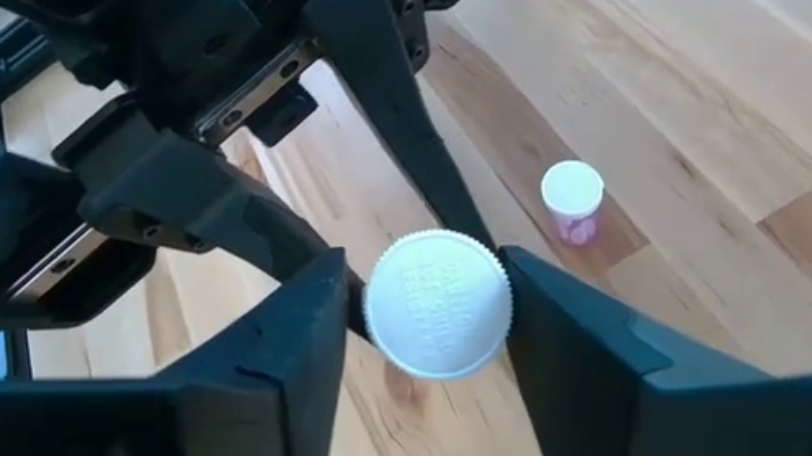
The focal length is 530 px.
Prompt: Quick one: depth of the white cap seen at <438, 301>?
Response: Roughly 96 millimetres.

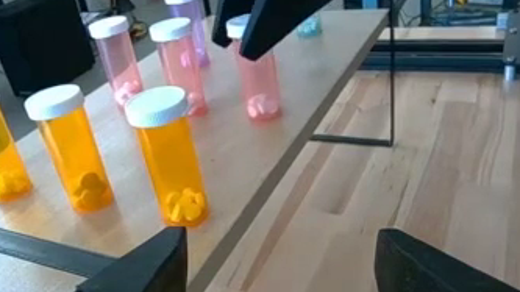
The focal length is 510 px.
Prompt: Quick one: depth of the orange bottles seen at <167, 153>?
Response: Roughly 218 millimetres.

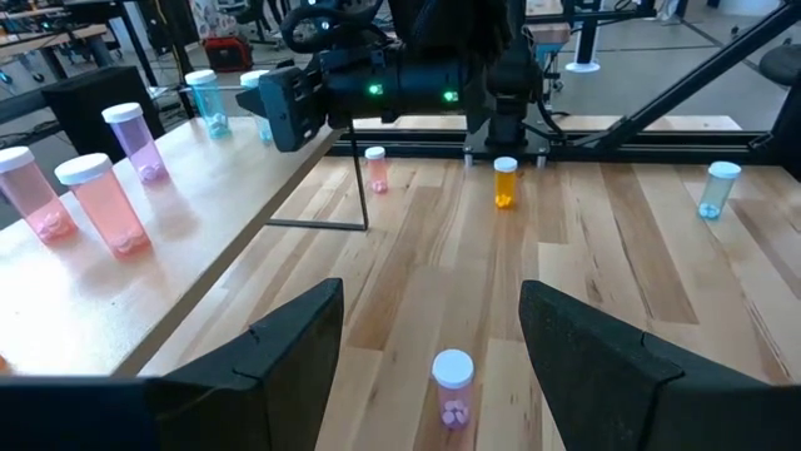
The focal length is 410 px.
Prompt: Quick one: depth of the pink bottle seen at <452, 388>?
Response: Roughly 266 millimetres.

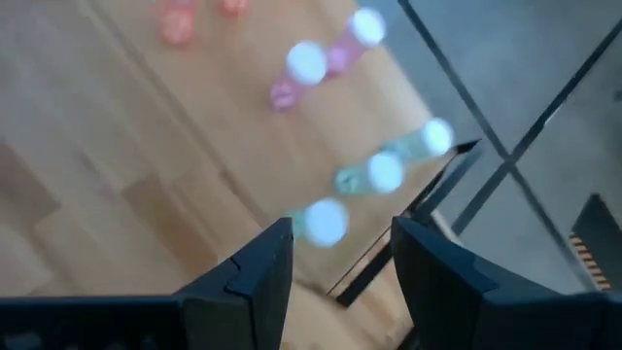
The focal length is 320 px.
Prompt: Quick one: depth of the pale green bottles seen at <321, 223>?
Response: Roughly 193 millimetres.

